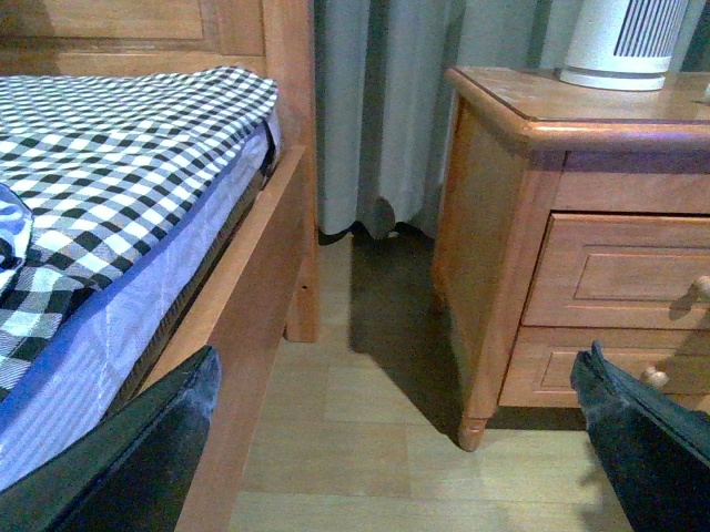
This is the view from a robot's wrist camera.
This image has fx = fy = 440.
Is the nightstand located at x=499, y=210 right of the gripper or left of it?
Answer:
right
I want to know how far the nightstand located at x=499, y=210 is from the camera. Roughly is fine. Don't use digits.
Answer:
forty-nine centimetres
